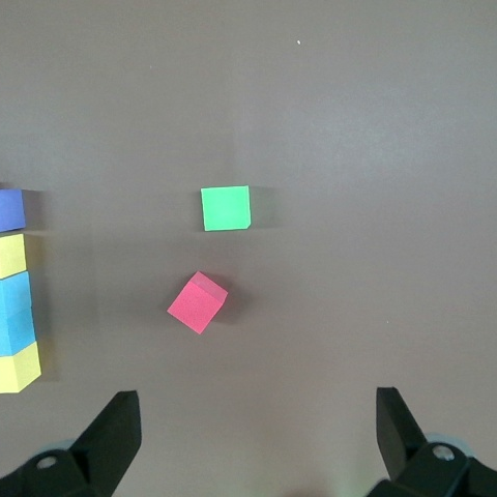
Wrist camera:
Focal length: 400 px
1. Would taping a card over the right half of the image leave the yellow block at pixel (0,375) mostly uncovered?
yes
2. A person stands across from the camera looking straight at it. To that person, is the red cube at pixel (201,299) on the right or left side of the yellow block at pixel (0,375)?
left
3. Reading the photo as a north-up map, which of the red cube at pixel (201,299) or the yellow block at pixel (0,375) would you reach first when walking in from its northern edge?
the red cube
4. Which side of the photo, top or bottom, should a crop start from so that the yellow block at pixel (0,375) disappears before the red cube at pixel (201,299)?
bottom
